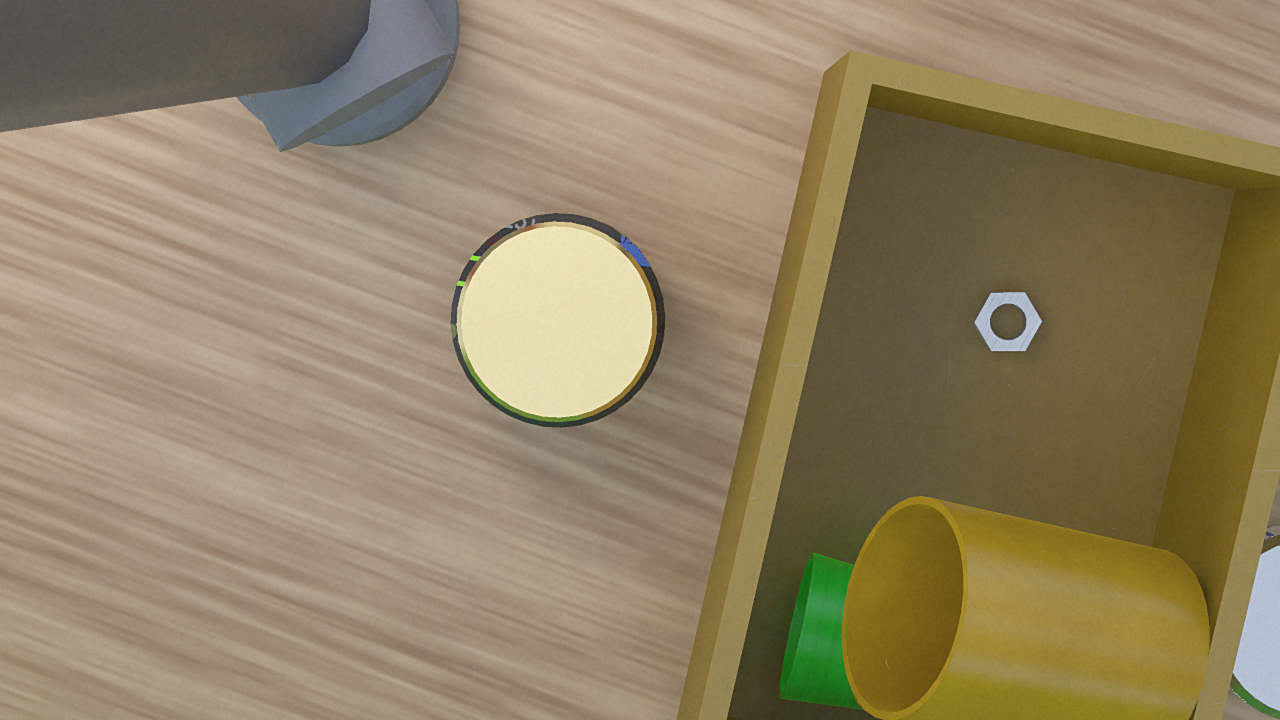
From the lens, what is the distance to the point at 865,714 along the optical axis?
136.7 centimetres

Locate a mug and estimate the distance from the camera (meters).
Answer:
(1018, 621), 1.158 meters

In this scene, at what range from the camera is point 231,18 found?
101.3 cm

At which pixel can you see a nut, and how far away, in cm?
(1026, 327), 134.6 cm

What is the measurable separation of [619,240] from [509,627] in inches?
8.24

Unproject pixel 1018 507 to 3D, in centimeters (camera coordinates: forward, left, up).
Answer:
(136.3, -16.8, -6.6)

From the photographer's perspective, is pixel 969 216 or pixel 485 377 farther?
pixel 969 216

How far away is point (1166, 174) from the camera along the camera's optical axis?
135.6 centimetres

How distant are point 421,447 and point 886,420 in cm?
20.7

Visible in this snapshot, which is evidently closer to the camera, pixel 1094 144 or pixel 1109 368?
pixel 1094 144

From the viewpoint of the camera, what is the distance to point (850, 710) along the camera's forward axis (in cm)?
136.7

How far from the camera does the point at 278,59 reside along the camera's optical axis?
1.090 metres

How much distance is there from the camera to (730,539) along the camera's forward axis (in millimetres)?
1259

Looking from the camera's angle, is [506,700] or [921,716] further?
[506,700]

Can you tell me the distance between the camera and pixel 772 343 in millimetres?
1276

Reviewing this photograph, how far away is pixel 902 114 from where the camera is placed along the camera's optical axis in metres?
1.355

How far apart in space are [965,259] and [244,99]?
0.324 meters

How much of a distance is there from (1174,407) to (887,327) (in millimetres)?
133

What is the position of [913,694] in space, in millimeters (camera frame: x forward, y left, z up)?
(1218, -109, -133)
